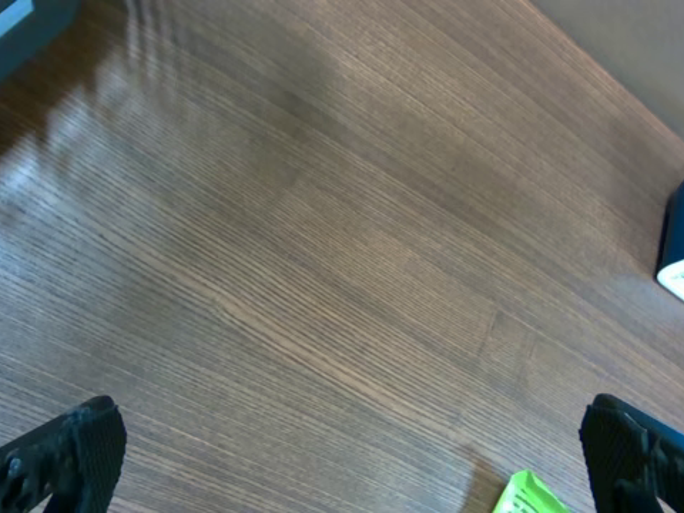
more distant of the point at (667, 111) / the point at (489, 265):
point at (667, 111)
the point at (50, 435) depth (from camera) (cm):
8
camera distance difference the point at (683, 113) vs the point at (191, 137) (cm):
17
distance between the point at (489, 265) and the point at (50, 435) (cm):
29
